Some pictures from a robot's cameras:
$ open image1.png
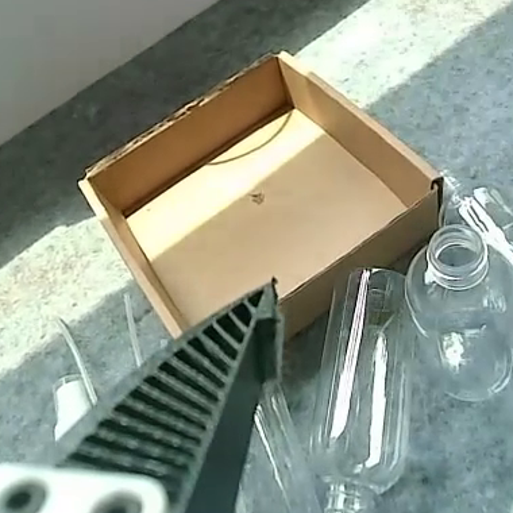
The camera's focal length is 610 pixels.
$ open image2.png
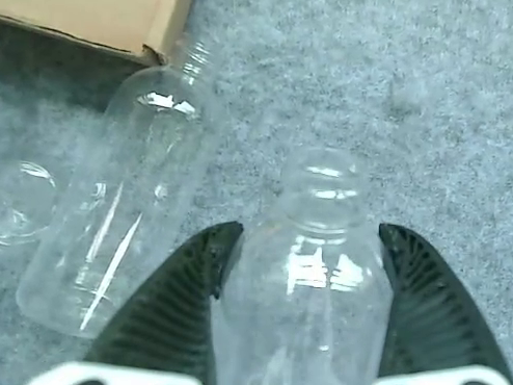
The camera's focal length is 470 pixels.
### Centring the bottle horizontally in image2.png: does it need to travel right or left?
Right

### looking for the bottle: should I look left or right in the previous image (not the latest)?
Right

